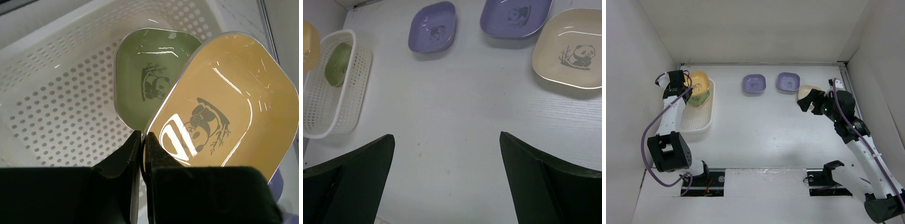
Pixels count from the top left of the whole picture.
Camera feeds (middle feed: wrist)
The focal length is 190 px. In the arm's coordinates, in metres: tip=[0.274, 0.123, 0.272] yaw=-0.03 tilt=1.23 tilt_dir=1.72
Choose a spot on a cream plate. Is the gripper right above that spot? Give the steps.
Cream plate: at (571, 49)
Spot straight below the gripper: (509, 157)
Offset right in the picture ≈ 0.138 m
Offset up in the picture ≈ 0.194 m
Picture right, in the arm's axes = (cos(yaw), sin(yaw)) = (cos(-0.03), sin(-0.03)) = (1.000, -0.030)
Picture up, in the arm's axes = (-sin(yaw), cos(yaw)) = (0.030, 1.000)
Move = offset right × picture right + offset up × picture up = 0.138 × (1.000, -0.030) + 0.194 × (0.030, 1.000) = (0.144, 0.190) m
New position = tip + move = (0.274, 0.123) + (0.144, 0.190) = (0.418, 0.313) m
Length of the move = √(0.144² + 0.190²) = 0.238 m
Lined up (within 0.02 m)? 0.238 ≥ 0.02, so no
